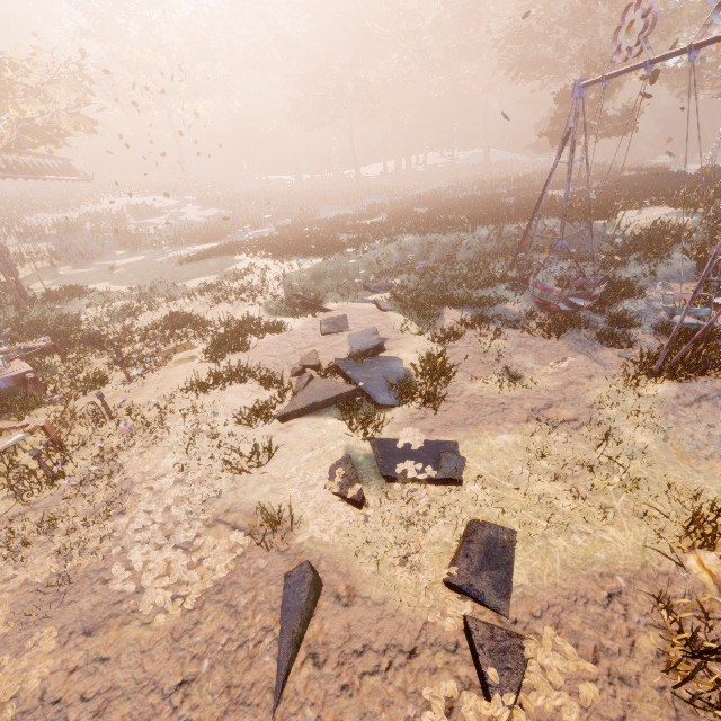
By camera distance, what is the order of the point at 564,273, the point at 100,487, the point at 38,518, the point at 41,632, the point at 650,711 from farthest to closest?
1. the point at 564,273
2. the point at 100,487
3. the point at 38,518
4. the point at 41,632
5. the point at 650,711

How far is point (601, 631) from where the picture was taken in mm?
3932

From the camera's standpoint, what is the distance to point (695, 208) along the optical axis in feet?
52.1

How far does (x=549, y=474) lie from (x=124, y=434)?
8541 mm

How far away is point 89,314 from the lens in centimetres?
1498

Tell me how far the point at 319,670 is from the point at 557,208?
2554 cm

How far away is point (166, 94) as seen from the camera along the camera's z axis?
1804 inches

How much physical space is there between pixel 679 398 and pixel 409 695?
7207 millimetres

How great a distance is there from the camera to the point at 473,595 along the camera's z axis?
4328 mm

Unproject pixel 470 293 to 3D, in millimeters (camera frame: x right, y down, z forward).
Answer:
(3987, -2433, 13086)

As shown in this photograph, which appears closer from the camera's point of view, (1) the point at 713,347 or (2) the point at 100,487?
(2) the point at 100,487

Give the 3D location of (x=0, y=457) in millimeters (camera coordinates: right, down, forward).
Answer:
(-7777, 2105, 7789)

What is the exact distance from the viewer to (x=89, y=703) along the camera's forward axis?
382cm

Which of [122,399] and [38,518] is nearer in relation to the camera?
[38,518]

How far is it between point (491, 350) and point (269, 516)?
7.13 metres

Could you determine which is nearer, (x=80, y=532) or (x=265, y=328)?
(x=80, y=532)

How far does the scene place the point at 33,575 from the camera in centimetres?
505

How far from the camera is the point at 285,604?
4.60 metres

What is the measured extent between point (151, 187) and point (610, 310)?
189 ft

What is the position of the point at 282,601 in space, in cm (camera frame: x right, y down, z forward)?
(-101, 311, 466)

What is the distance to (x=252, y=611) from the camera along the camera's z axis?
460cm

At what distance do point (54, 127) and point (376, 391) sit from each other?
3056 centimetres

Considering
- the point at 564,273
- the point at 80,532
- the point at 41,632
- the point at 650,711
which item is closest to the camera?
the point at 650,711
